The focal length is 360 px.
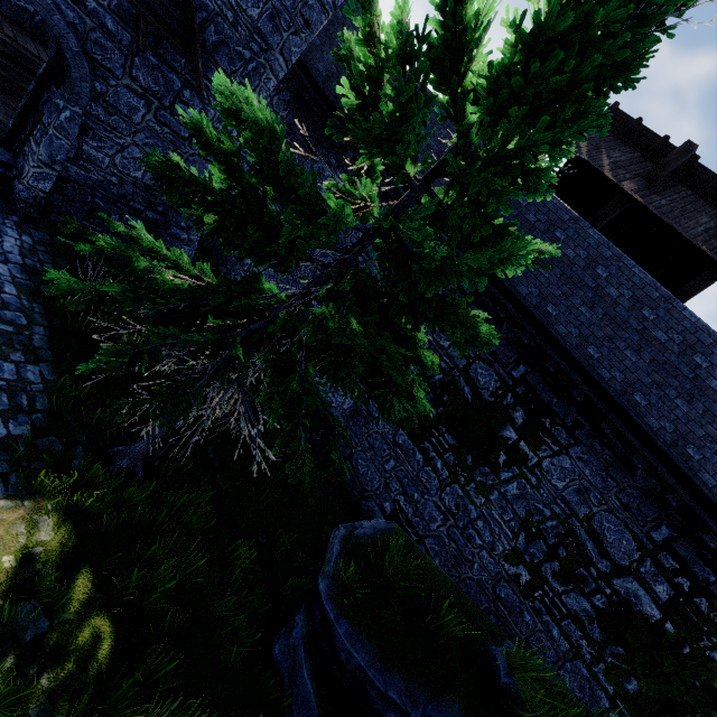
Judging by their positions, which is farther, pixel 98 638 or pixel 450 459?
pixel 450 459

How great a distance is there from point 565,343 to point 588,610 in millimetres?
6819

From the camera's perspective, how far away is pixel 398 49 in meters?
2.98

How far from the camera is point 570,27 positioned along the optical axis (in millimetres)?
3104

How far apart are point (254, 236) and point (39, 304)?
6.61 metres

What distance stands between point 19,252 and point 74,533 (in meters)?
6.52

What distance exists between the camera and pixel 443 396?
1132 cm

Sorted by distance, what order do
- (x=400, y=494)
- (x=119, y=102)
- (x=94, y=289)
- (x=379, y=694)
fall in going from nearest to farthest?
(x=94, y=289)
(x=379, y=694)
(x=119, y=102)
(x=400, y=494)

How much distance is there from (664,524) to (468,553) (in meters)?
4.86

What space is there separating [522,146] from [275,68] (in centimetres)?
941

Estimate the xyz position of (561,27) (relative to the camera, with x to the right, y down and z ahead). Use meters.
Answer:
(1.71, -2.78, 3.01)

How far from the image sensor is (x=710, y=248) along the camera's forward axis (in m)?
8.72

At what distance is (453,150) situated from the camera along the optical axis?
4.00 m

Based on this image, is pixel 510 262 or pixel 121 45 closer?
pixel 510 262

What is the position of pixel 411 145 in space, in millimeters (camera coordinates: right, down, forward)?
(526, -2111, 3547)

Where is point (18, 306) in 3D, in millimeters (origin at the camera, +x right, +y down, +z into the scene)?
(-6539, -1002, 6895)

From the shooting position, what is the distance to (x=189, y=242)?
12.0 metres

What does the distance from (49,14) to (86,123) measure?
2.00m

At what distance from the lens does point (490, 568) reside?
1020 centimetres

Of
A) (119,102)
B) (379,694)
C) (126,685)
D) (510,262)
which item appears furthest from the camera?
(119,102)

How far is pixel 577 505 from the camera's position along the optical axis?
9469 millimetres

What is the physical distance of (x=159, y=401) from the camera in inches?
140
